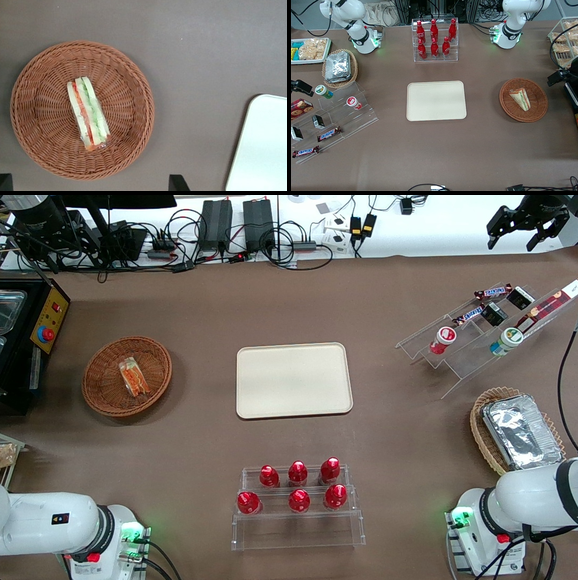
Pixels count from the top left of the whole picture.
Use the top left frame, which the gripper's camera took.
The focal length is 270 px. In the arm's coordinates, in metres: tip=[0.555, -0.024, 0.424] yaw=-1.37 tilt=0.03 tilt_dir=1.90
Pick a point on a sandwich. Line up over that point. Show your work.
Sandwich: at (88, 114)
Spot straight below the gripper: (111, 85)
Gap right in the picture ≈ -0.040 m
Gap up in the picture ≈ -0.042 m
Picture right, in the arm's axes = (cos(yaw), sin(yaw)) = (cos(-1.37), sin(-1.37)) = (0.199, -0.980)
Picture up, in the arm's axes = (-sin(yaw), cos(yaw)) = (0.980, 0.199)
Move = gap right · picture right + gap up · picture up = -0.040 · (0.199, -0.980) + (-0.042) · (0.980, 0.199) = (-0.049, 0.031) m
Goal = tip + move = (0.555, -0.024) + (-0.049, 0.031) = (0.506, 0.007) m
Distance to move = √((-0.049)² + 0.031²) = 0.058 m
Already lined up (within 0.02 m)? 0.058 ≥ 0.02, so no
